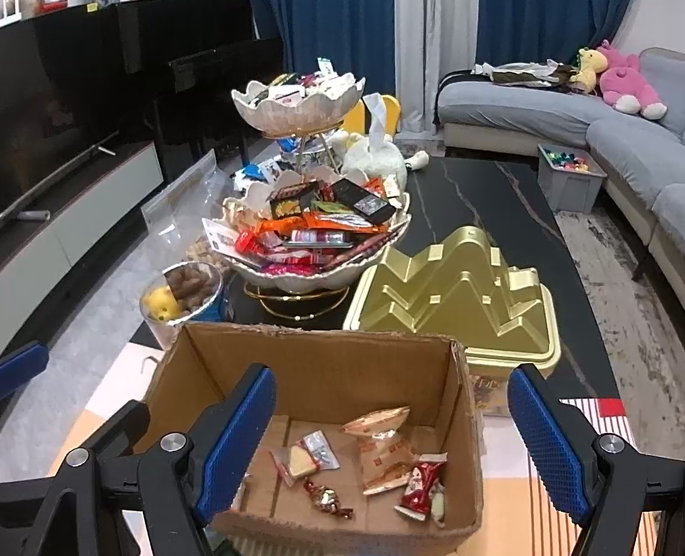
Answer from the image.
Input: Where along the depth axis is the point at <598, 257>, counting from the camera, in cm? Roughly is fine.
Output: 115 centimeters
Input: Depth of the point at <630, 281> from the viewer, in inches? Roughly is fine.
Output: 40 inches
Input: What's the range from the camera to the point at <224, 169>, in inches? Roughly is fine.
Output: 83 inches
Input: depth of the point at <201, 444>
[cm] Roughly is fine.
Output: 9 centimeters
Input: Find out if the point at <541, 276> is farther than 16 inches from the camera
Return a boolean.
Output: true
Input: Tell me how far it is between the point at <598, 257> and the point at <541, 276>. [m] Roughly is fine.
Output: 0.90 meters
